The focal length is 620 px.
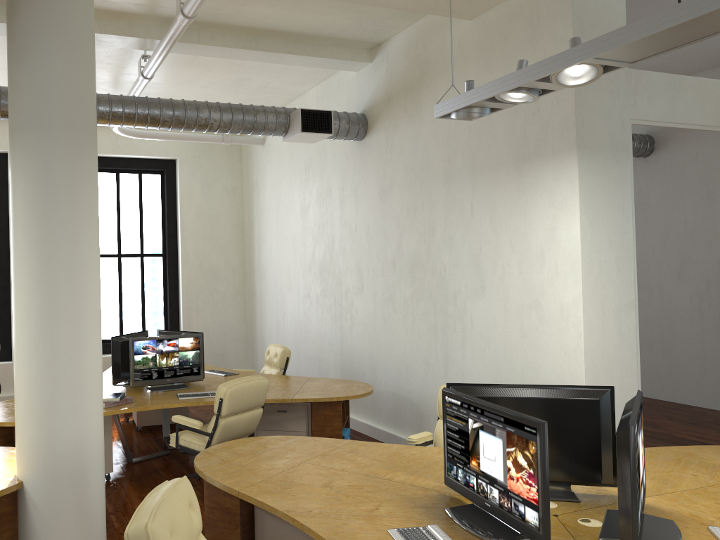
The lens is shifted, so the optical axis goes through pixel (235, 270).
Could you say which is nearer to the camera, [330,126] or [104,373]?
[330,126]

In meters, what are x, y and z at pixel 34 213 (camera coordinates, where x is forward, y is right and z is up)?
(3.57, -1.15, 0.32)

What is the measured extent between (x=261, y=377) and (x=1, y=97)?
356 cm

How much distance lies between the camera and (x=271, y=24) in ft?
20.8

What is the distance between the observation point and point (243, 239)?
11.1 metres

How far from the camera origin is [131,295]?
18508 mm

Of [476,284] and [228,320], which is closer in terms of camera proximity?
[476,284]

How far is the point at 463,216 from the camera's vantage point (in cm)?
574

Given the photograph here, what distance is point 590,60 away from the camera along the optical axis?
298cm

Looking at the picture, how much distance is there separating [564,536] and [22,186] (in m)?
3.24

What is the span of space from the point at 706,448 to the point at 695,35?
2.63 metres

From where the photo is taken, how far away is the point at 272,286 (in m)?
9.92

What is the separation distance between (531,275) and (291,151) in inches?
188

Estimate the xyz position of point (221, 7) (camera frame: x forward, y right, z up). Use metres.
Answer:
(5.88, -0.14, 2.48)

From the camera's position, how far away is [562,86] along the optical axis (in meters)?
3.28

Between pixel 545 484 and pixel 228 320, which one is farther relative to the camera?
pixel 228 320

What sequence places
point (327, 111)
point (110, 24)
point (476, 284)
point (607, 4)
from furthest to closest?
point (327, 111), point (110, 24), point (476, 284), point (607, 4)

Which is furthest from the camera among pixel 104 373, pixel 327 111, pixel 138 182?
pixel 138 182

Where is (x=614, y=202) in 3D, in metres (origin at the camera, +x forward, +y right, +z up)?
(4.70, 2.85, 0.51)

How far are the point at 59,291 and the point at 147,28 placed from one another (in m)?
3.66

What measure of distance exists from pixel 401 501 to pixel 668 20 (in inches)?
97.1

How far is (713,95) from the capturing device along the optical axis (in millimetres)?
5101

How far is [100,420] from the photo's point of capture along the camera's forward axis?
378 cm
